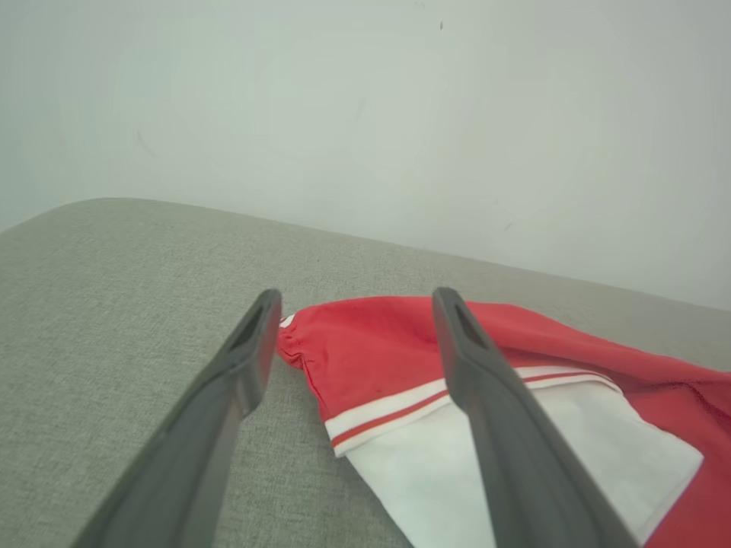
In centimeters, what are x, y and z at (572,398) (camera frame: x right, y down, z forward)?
(11.0, 6.6, 19.3)

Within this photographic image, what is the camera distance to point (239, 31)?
485 mm

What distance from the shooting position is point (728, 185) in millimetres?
561

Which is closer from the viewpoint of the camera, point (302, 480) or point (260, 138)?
point (302, 480)

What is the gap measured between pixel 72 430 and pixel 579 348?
27.3cm

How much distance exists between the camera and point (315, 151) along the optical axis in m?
0.554

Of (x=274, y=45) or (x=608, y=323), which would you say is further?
(x=274, y=45)

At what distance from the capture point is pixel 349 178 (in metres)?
0.571

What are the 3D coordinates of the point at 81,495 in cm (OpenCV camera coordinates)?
(-12.9, 10.1, 15.2)

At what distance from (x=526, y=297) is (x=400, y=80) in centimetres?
33.8

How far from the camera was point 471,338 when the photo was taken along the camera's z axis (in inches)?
3.45

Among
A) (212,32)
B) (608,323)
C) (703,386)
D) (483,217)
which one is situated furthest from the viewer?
(483,217)

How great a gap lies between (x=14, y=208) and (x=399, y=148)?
0.667m

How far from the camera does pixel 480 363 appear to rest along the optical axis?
7.7cm

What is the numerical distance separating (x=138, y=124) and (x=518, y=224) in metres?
0.604

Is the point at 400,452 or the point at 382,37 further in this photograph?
the point at 382,37

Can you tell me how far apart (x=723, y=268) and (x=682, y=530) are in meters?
0.658

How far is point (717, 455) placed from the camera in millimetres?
192

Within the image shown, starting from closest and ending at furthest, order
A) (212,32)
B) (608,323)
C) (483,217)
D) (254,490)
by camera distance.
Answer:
1. (254,490)
2. (608,323)
3. (212,32)
4. (483,217)

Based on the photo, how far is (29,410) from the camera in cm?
17.8

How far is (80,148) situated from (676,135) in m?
0.896

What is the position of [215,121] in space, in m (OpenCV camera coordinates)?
(-0.220, -0.224, 0.535)

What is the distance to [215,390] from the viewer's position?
0.074m
